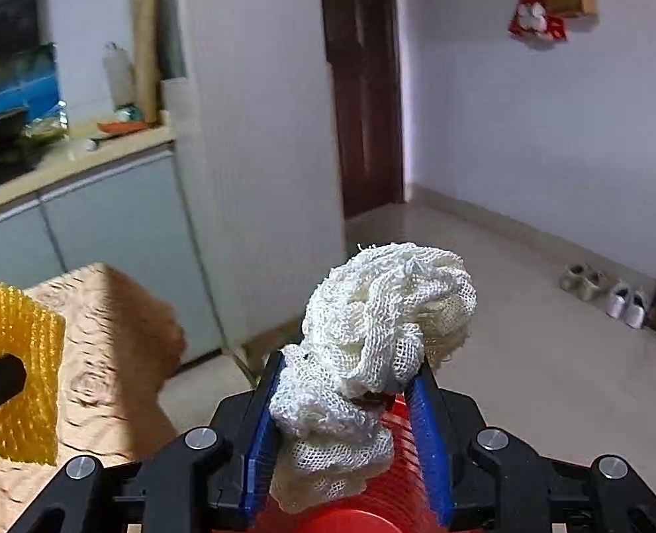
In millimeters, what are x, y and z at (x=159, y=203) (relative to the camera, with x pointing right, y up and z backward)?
(-448, 166, -1012)

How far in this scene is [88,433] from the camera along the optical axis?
0.933 ft

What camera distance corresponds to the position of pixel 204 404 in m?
1.15

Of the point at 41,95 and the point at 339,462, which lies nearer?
the point at 339,462

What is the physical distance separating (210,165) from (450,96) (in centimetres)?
150.3

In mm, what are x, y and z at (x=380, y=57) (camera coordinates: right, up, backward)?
(264, 1078, -1903)

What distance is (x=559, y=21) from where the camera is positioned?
46.91 inches

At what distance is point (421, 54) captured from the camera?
6.173 feet

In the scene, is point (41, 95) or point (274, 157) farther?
point (41, 95)

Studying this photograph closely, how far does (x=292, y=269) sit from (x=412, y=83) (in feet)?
5.01

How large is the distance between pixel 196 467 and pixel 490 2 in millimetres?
1952

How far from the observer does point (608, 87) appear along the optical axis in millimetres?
1169

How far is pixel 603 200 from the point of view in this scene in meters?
1.38

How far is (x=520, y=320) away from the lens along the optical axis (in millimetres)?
1336

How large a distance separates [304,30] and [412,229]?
4.549ft

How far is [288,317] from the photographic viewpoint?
3.491ft
